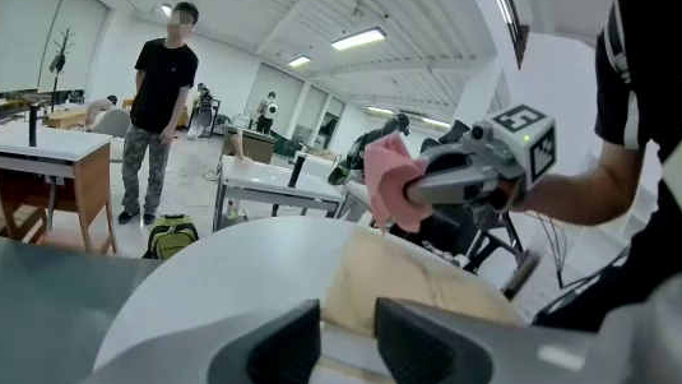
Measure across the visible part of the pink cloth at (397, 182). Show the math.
Actual span ≈ 10.7 cm
Edge pixels: (393, 134), (401, 226)
Span in pixels = √((401 - 393)² + (226 - 134)²) = 92 px
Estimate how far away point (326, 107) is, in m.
4.91
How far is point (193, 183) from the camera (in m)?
2.16
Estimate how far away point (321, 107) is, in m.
5.02
